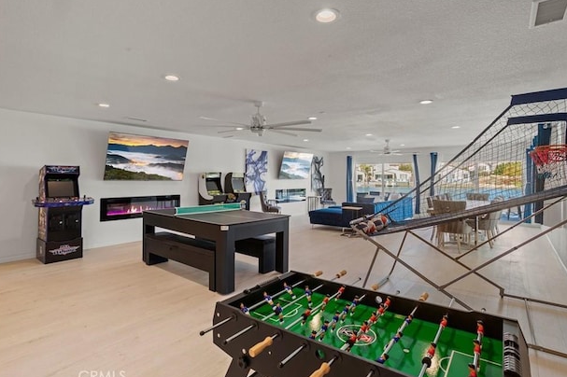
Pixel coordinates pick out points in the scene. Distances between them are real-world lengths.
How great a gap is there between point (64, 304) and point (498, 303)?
15.5 feet

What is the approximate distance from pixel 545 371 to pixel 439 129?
17.7 ft

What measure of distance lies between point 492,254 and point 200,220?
520 cm

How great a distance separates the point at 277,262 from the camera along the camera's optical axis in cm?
439

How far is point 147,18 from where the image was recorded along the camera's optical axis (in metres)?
2.02

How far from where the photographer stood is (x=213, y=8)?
6.25 feet

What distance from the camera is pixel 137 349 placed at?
240 centimetres

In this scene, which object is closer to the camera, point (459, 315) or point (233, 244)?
point (459, 315)

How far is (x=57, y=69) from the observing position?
301 centimetres

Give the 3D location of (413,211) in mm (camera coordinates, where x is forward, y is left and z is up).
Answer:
(10734, -4705, -828)

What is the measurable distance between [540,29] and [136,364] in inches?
152

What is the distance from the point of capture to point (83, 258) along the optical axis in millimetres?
5072

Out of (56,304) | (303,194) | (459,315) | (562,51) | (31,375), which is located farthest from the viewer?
(303,194)

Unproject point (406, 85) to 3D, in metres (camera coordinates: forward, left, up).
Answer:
(3.47, -1.45, 1.21)

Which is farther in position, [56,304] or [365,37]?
[56,304]

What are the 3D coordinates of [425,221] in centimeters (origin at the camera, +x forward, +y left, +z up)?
(316, -152, -35)

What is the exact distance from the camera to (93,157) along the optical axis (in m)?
5.82

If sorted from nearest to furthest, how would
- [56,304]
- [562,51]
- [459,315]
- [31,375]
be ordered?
[459,315]
[31,375]
[562,51]
[56,304]

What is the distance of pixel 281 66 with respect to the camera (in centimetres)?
290

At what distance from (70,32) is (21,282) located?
135 inches

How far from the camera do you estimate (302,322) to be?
1.48 metres

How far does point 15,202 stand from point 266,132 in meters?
4.72

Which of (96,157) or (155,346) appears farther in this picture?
(96,157)
